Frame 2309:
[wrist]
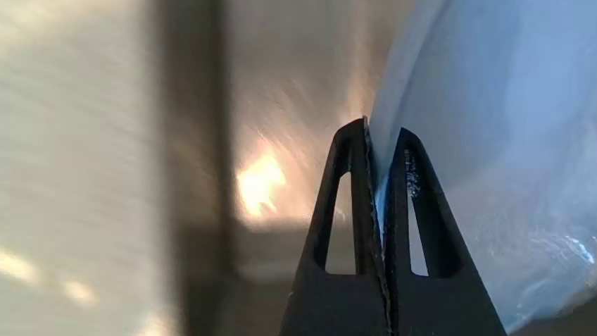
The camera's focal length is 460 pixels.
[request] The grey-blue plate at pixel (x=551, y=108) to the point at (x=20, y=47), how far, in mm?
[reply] 222 millimeters
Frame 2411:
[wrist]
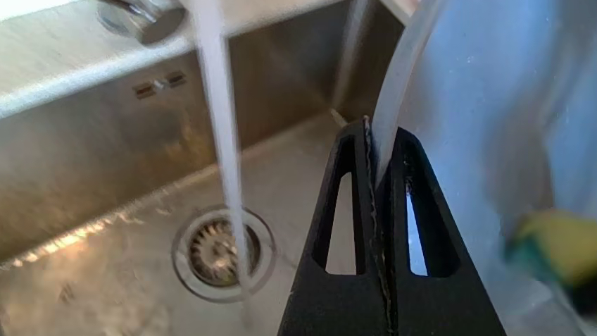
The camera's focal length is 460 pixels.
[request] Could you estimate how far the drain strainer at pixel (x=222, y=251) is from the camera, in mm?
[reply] 552 millimeters
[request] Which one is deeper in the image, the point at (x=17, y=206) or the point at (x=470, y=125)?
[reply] The point at (x=17, y=206)
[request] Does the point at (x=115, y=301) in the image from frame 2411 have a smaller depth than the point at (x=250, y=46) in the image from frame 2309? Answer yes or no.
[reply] No
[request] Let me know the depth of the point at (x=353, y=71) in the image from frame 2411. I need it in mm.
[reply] 573 millimeters
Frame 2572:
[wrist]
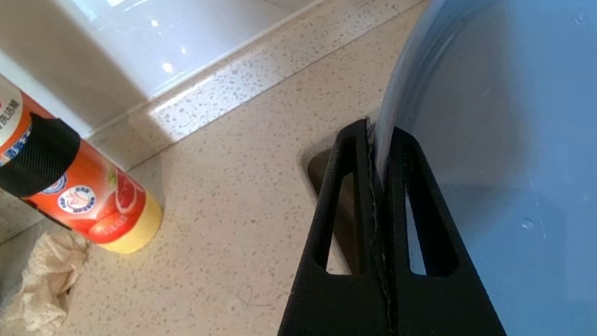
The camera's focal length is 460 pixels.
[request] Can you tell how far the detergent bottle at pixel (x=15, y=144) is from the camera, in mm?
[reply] 288 millimeters
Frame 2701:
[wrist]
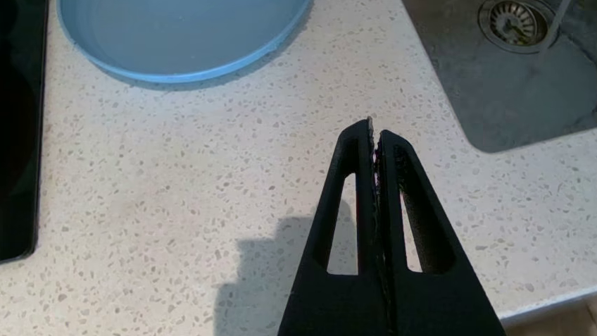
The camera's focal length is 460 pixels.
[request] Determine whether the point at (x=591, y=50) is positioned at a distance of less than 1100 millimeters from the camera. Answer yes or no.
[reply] Yes
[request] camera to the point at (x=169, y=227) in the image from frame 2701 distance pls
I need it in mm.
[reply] 303 millimeters
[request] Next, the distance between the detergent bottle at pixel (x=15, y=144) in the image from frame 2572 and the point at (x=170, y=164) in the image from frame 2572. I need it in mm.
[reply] 162 millimeters
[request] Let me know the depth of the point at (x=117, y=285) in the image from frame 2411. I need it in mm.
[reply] 518 millimeters
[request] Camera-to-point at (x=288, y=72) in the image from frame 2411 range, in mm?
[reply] 529 millimeters
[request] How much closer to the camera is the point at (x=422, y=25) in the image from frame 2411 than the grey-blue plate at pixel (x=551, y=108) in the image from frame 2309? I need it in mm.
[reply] 56 millimeters
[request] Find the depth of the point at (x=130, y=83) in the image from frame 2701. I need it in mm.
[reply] 357 millimeters
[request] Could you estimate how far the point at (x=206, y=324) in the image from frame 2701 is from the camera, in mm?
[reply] 273 millimeters
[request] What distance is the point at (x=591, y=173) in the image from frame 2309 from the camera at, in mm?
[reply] 194 millimeters
